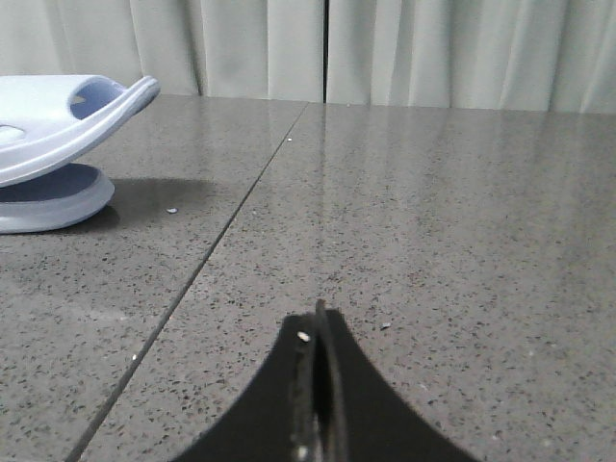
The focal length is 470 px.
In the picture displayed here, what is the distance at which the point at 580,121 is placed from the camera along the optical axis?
0.65 m

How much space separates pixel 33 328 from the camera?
24.8cm

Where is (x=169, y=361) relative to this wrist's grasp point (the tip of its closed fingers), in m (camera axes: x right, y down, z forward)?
(-0.067, 0.035, 0.110)

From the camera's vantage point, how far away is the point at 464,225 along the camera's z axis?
1.175 ft

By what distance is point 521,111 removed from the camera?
0.70 meters

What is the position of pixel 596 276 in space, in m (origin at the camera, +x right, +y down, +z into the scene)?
(0.181, 0.035, 0.297)

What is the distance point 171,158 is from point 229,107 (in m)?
0.24

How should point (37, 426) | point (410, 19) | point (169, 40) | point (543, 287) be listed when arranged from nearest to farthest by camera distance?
point (37, 426), point (543, 287), point (410, 19), point (169, 40)

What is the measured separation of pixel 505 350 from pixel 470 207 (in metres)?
0.17

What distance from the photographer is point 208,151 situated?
0.51 meters

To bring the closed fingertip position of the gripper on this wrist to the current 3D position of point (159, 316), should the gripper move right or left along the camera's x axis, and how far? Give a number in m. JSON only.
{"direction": "left", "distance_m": 0.082}

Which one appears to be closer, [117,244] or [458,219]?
[117,244]

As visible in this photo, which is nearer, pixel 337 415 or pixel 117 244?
pixel 337 415

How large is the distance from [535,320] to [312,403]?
0.673 ft

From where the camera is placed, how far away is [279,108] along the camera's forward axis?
69.7cm

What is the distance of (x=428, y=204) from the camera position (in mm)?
393

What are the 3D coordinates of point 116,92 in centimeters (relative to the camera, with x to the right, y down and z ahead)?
(-14.7, -9.9, 37.3)

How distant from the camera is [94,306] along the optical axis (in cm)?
26.4

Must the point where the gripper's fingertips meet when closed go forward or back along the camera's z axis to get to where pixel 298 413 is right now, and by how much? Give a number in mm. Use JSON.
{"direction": "back", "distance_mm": 43}

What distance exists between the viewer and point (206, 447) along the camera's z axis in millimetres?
65

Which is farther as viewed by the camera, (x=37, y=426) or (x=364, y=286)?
(x=364, y=286)

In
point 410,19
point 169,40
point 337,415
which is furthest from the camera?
point 169,40

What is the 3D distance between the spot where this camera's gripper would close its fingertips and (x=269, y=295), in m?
0.16

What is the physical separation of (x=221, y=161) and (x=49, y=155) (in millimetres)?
194

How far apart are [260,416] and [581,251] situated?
0.32 m

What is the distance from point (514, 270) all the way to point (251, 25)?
1.833 feet

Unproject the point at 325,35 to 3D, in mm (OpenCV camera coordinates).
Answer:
(30, -267, 689)
